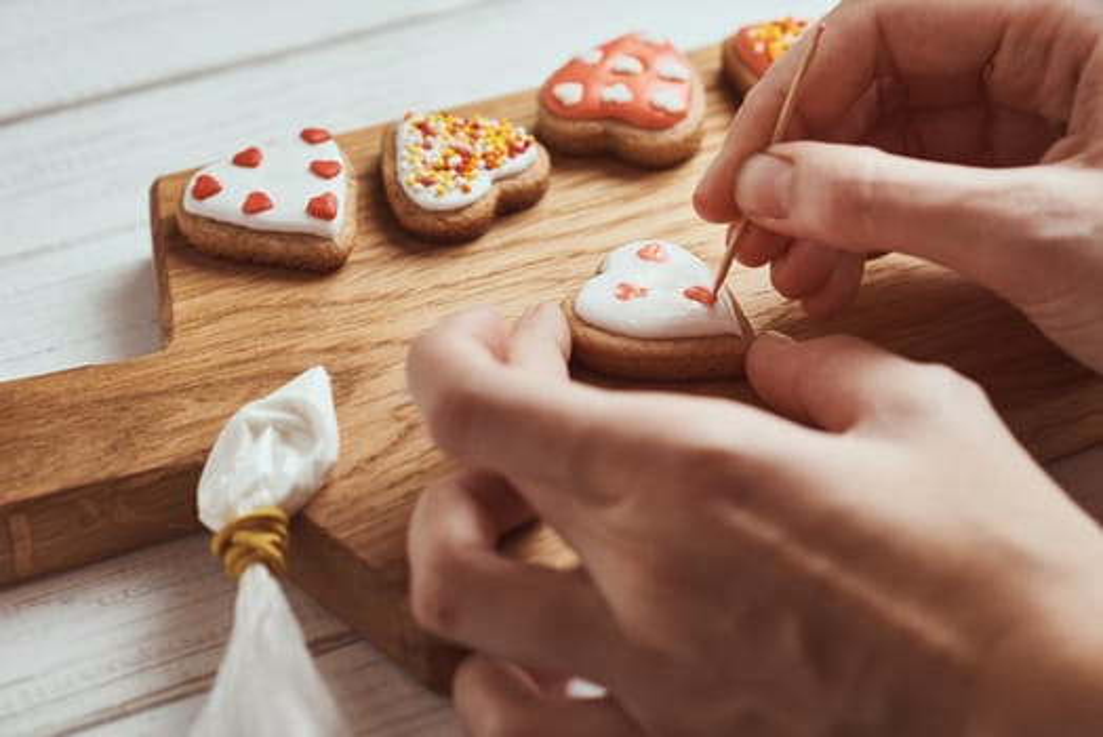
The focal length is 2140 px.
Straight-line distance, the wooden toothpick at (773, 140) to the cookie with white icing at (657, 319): 0.045 m.
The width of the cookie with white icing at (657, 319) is 0.040 m.
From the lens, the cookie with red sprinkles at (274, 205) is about 0.483 m away.
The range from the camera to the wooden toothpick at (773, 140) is 0.446 m.
